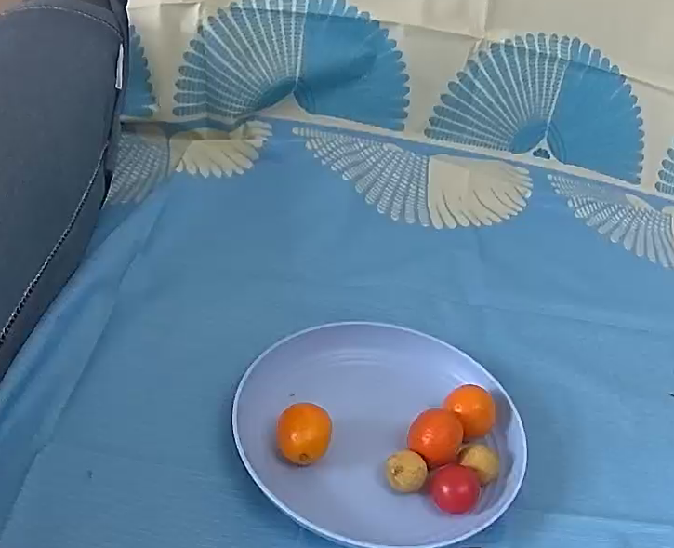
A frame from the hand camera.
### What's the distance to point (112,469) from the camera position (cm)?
41.0 cm

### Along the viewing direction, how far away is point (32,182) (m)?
0.501 m

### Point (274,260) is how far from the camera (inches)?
23.7 in

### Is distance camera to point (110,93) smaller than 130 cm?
yes

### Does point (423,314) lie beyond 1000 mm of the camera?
no

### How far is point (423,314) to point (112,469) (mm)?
285 mm

